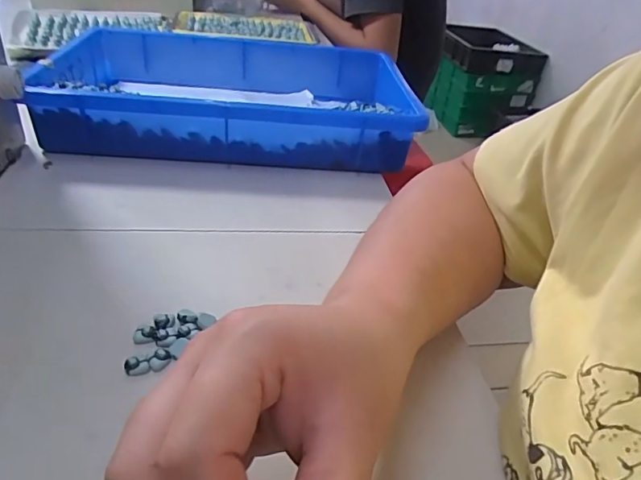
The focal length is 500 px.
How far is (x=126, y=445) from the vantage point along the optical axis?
13.6cm

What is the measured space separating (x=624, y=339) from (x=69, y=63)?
22.08 inches

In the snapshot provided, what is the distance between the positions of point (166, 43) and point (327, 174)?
295 millimetres

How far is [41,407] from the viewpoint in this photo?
0.244 m

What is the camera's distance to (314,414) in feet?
0.488

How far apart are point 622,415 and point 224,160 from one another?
386 millimetres

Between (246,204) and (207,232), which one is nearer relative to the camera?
(207,232)

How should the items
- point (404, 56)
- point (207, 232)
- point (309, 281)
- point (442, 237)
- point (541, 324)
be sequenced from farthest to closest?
point (404, 56), point (207, 232), point (309, 281), point (442, 237), point (541, 324)

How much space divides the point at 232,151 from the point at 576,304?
33.6 cm

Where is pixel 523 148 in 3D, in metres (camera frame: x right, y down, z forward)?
(0.117, -0.053, 0.291)

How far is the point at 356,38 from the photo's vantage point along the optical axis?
105.2 centimetres

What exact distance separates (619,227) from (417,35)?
0.972m

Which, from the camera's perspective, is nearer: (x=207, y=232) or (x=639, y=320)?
(x=639, y=320)

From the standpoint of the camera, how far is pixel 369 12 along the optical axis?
1009 mm

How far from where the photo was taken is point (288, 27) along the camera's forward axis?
982mm

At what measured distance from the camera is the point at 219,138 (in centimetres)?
46.5

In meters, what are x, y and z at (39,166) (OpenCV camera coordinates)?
(-0.250, -0.065, 0.445)

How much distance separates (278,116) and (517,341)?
0.955 ft

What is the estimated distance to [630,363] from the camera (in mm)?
183

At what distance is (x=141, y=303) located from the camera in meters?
0.310

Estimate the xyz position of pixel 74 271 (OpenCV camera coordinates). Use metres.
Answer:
(-0.161, 0.021, 0.328)

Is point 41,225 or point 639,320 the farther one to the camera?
point 41,225

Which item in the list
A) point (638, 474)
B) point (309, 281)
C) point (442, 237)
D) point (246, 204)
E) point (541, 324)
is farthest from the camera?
point (246, 204)
